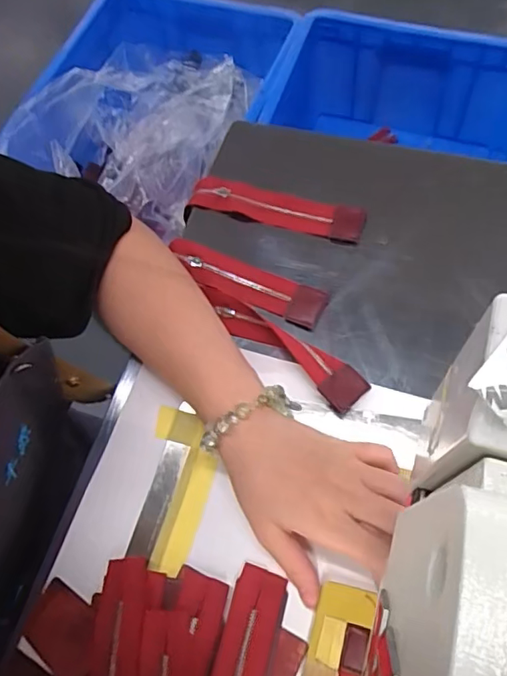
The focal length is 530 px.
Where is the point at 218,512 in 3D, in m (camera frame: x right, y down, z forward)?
(-0.024, 0.122, 0.375)

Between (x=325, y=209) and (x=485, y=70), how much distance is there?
52.9cm

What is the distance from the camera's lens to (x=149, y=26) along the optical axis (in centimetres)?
96.2

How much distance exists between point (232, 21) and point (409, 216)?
2.096 feet

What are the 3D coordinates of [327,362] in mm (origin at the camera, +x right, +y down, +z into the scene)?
(57, 18, 404)

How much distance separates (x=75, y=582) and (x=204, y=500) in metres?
0.101

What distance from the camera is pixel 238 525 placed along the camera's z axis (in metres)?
0.369

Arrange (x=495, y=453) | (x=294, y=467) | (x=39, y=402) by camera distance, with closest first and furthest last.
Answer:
(x=495, y=453)
(x=294, y=467)
(x=39, y=402)

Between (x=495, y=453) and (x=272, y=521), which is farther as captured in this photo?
(x=272, y=521)

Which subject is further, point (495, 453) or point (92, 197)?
point (92, 197)

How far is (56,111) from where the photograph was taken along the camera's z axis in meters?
0.750

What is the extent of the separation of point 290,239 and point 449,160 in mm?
161

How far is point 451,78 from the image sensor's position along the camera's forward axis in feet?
2.703

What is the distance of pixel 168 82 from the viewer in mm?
899

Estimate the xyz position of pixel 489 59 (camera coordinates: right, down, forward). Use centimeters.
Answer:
(35.5, -41.8, 77.2)

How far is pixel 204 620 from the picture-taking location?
13.55 inches

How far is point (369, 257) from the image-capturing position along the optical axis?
444 mm

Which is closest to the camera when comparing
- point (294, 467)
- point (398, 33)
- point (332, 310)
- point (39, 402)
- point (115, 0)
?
point (294, 467)

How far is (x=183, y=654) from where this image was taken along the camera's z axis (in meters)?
0.339

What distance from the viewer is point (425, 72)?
2.732ft

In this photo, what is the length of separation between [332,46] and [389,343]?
657 millimetres

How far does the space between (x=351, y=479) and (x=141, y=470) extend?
0.160 m
